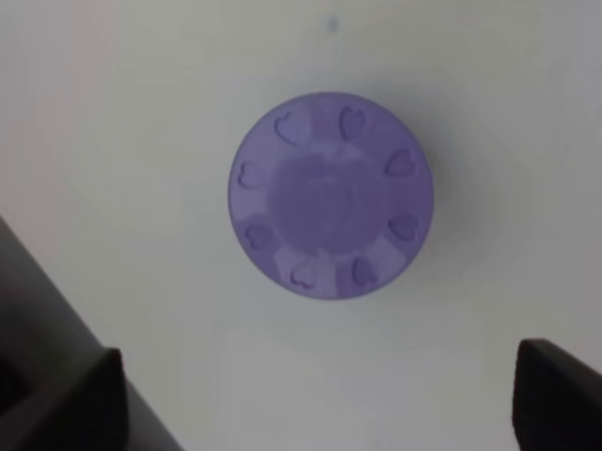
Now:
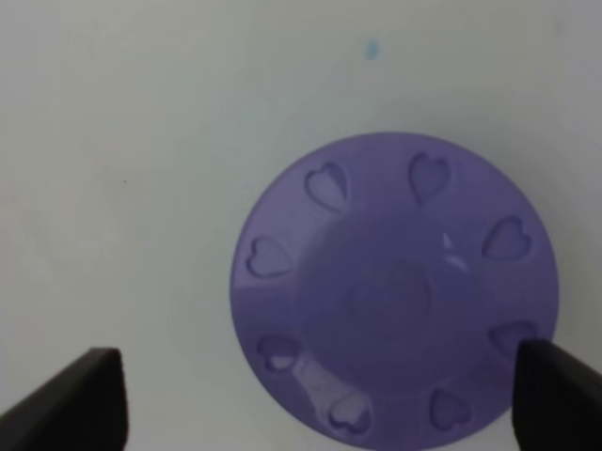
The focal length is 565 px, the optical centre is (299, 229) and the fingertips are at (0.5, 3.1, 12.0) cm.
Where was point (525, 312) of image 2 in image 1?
[410, 210]
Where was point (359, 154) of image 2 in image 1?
[308, 107]
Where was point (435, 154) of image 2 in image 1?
[357, 107]
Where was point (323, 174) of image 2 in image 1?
[286, 120]
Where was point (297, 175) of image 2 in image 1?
[269, 121]
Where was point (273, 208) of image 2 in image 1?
[254, 142]
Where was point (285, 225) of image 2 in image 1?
[262, 153]
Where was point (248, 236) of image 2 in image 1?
[239, 161]
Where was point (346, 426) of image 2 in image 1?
[302, 283]
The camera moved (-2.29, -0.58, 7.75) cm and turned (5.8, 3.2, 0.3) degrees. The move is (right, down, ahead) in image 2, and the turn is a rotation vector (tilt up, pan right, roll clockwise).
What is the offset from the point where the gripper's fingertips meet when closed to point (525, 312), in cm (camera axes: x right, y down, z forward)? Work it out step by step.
In image 1: (410, 210)
Lens distortion: small
Corrected for the turn = (410, 210) rotated by (-5.8, -3.2, -0.3) degrees = (378, 267)
Parallax in x = 378 - 525 = -147 px
Pixels from centre = 378 - 299 = 79 px
Depth = (focal length * move right - pixels from centre * move ahead) / parallax = (565 * (-2.29) - 79 * 7.75) / (-147) = (-1293.85 - 612.25) / (-147) = -1906.1 / (-147) = 13.0 cm
Right of the camera = (x - centre x) * depth / focal length = (525 - 299) * 13.0 / 565 = 5.2 cm
Down from the camera = (y - centre y) * depth / focal length = (312 - 229) * 13.0 / 565 = 1.9 cm
Offset = (right, down, depth) - fingertips = (5.2, 1.9, 13.0) - (0.5, 3.1, 12.0) = (4.7, -1.2, 1.0) cm
Would closing now pinch that exact spot? maybe
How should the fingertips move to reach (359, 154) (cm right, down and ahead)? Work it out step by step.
In image 1: (308, 107)
Lens distortion: small
Corrected for the turn = (308, 107) rotated by (-5.8, -3.2, -0.3) degrees = (276, 166)
Parallax in x = 276 - 359 = -83 px
Pixels from centre = 276 - 299 = -23 px
Depth = (focal length * move right - pixels from centre * move ahead) / parallax = (565 * (-2.29) - (-23) * 7.75) / (-83) = (-1293.85 - (-178.25)) / (-83) = -1115.6 / (-83) = 13.4 cm
Right of the camera = (x - centre x) * depth / focal length = (359 - 299) * 13.4 / 565 = 1.4 cm
Down from the camera = (y - centre y) * depth / focal length = (154 - 229) * 13.4 / 565 = -1.8 cm
Offset = (right, down, depth) - fingertips = (1.4, -1.8, 13.4) - (0.5, 3.1, 12.0) = (0.9, -4.9, 1.4) cm
Would closing now pinch that exact spot? no
